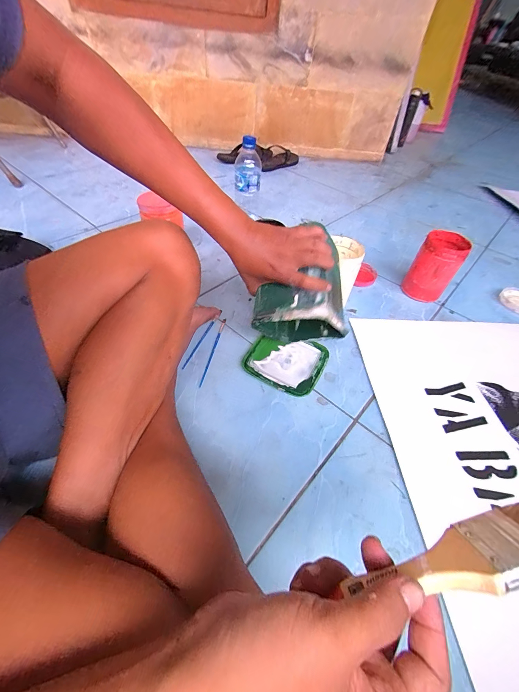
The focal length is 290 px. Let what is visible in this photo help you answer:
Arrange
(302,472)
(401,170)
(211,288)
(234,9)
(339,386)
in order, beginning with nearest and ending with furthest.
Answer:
(302,472)
(339,386)
(211,288)
(234,9)
(401,170)

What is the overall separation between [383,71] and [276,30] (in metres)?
0.418

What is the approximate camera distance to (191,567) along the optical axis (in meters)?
0.220

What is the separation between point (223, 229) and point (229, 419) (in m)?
0.272

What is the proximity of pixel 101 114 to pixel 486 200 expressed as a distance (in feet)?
4.326

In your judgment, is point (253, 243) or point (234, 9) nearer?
point (253, 243)

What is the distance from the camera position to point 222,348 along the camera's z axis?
539mm

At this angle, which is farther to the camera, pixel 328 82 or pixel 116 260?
pixel 328 82

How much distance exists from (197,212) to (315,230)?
160 millimetres

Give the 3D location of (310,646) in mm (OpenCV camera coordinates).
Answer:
(21, 126, 123)

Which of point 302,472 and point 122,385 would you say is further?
point 302,472

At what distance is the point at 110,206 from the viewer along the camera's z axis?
0.864m

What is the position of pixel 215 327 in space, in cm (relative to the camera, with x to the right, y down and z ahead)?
(-8.6, -3.7, 57.3)

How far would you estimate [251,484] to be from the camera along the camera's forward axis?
1.280 ft

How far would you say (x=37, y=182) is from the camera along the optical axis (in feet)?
3.067

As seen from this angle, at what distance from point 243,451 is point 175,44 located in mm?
1398

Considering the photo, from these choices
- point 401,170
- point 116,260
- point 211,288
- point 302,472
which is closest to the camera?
point 116,260

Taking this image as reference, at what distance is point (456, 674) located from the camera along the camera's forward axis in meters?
0.286

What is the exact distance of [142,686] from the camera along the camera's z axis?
5.06 inches

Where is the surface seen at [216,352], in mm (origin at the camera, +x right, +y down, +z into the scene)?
(-78, 11, 534)

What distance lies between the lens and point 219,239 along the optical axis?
388mm

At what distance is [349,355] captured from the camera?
55.0cm

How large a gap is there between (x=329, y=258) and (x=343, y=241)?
0.725ft
